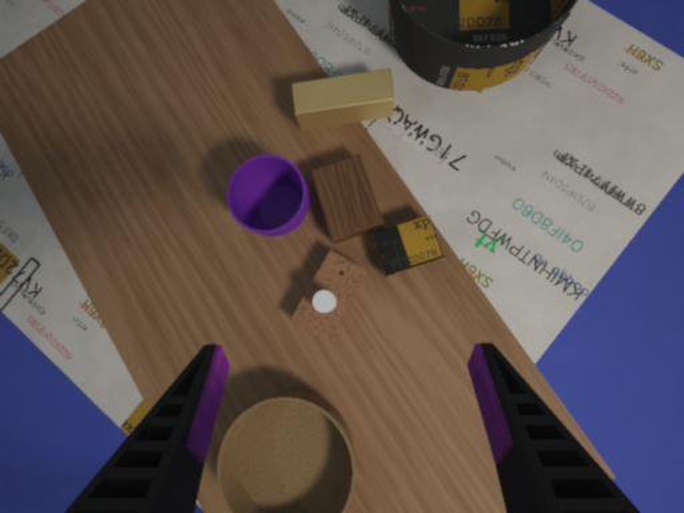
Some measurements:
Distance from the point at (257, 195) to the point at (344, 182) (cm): 8.8
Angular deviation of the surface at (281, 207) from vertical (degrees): 90
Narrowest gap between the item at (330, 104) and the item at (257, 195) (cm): 4.8
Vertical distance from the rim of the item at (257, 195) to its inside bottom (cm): 5.0
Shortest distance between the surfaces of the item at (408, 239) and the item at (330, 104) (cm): 10.8
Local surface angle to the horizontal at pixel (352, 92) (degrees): 0
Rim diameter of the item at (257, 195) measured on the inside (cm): 6.4
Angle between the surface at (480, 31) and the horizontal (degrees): 0
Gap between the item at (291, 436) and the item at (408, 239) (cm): 12.4
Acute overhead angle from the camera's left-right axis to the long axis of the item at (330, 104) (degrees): 7
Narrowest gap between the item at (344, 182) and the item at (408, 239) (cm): 0.5
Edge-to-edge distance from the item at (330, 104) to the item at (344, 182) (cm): 4.2
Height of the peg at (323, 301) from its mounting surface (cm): 1.5
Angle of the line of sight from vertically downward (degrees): 8
